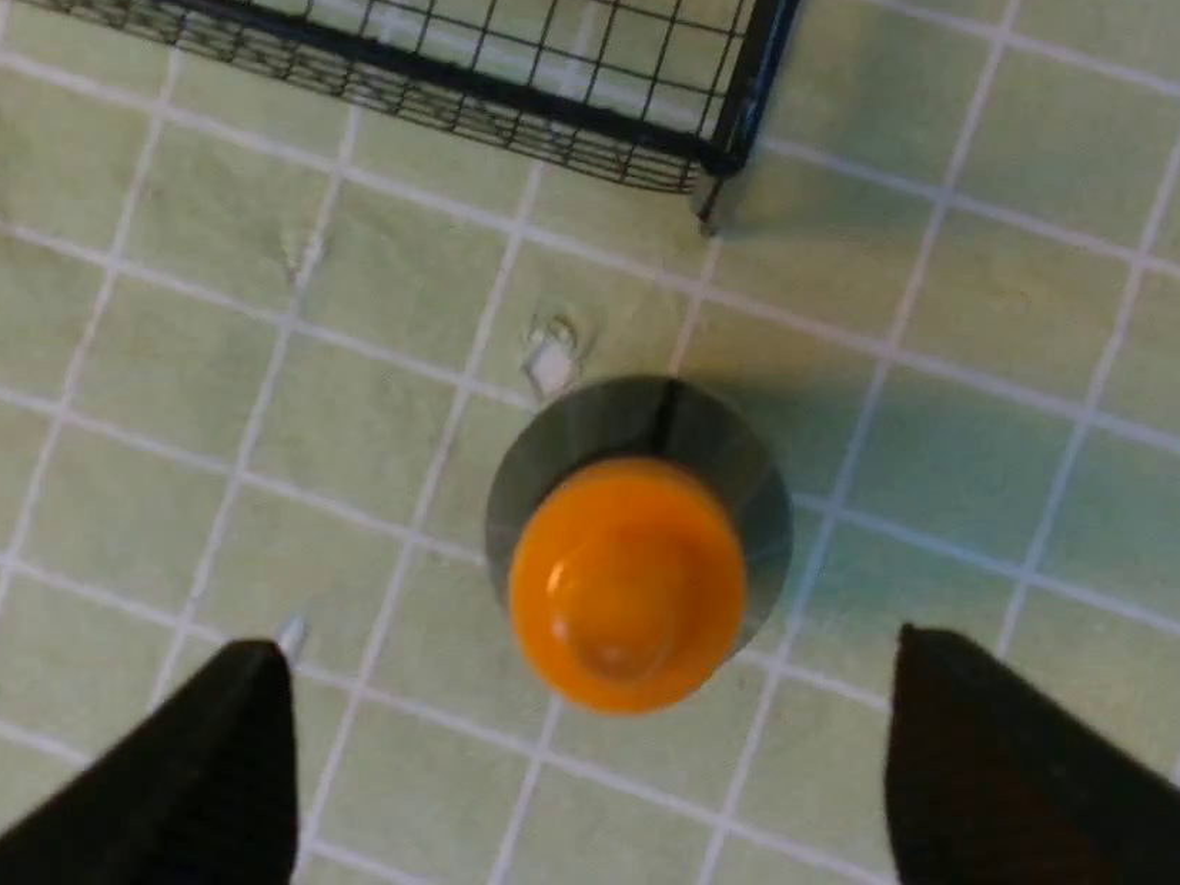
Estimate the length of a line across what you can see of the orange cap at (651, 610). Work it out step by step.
True span ~ 3.7 cm
Edges: (542, 502), (714, 673)
Apparent span = sqrt((714 - 542)**2 + (673 - 502)**2) = 243 px
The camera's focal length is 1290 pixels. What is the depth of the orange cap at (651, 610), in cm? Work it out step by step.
Distance = focal length * true span / apparent span = 1290 * 3.7 / 243 = 19.6 cm
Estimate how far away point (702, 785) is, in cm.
32.0
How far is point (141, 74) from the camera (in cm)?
33.2
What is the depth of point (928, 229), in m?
0.32
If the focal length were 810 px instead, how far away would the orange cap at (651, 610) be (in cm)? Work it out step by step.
Distance = focal length * true span / apparent span = 810 * 3.7 / 243 = 12.3 cm
